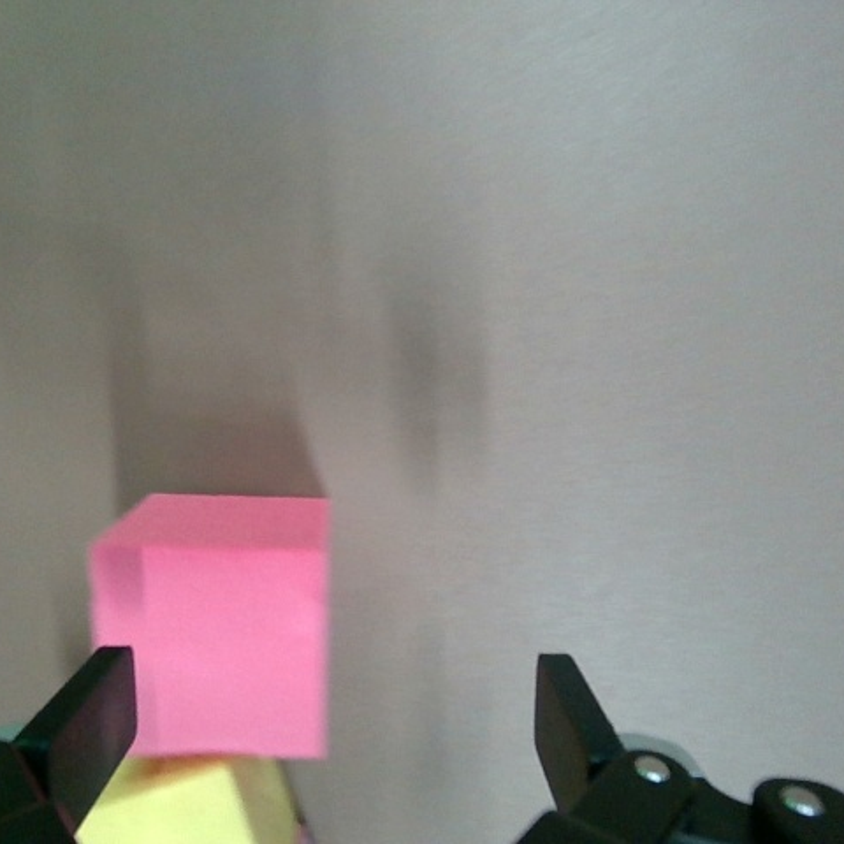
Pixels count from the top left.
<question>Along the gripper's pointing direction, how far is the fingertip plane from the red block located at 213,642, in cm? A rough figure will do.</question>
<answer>1</answer>
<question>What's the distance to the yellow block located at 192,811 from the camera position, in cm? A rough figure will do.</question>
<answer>18</answer>
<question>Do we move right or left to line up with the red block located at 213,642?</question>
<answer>left</answer>
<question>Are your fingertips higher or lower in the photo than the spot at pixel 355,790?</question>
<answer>higher</answer>
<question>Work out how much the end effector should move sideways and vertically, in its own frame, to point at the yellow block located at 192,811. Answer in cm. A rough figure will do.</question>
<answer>left: 4; down: 4</answer>
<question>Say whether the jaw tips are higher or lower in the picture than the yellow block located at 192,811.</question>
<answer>higher</answer>
